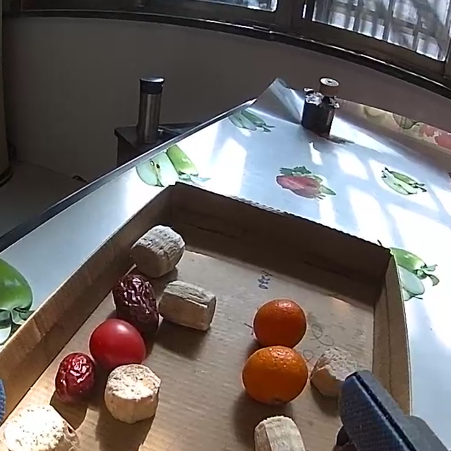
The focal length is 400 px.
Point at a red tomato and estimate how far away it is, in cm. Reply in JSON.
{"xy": [115, 344], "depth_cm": 21.0}
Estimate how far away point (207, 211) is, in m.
0.342
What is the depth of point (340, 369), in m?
0.218
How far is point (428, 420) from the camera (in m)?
0.208
